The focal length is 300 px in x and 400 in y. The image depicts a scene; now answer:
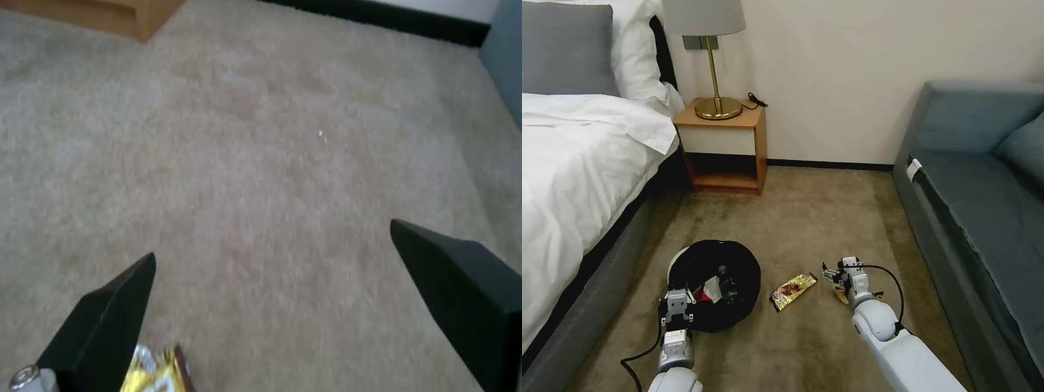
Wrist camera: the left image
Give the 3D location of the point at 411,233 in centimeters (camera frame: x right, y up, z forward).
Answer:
(5.8, -1.1, 11.5)

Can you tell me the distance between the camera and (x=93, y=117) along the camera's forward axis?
0.48 metres

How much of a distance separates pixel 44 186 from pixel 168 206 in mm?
168

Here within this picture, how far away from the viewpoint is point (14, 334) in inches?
10.91

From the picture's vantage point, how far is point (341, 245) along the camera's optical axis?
1.249 feet

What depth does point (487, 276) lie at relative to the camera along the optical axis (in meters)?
0.09

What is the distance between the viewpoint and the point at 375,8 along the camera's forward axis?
0.81 meters

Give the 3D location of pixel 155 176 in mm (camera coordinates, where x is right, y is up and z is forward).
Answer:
(-149, 21, 417)

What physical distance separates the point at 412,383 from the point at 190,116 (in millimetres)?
419

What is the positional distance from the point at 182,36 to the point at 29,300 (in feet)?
1.73

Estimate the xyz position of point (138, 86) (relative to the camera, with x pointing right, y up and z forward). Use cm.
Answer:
(-22.8, 15.3, 54.4)

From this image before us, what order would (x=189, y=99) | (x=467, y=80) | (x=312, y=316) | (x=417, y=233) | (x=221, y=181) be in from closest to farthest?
(x=417, y=233) < (x=312, y=316) < (x=221, y=181) < (x=189, y=99) < (x=467, y=80)

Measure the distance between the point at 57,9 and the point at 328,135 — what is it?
0.64 metres

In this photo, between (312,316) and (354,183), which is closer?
(312,316)

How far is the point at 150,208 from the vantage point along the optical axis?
382 millimetres

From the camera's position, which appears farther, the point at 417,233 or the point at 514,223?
the point at 514,223

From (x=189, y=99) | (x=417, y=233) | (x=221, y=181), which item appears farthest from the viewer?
(x=189, y=99)

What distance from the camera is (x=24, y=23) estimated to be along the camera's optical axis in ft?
2.10

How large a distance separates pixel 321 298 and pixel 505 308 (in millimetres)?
268

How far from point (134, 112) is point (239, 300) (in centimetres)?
32.1

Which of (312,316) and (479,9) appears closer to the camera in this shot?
(312,316)

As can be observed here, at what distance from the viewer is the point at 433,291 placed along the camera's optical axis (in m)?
0.10

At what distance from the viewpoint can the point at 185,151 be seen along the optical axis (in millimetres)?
452
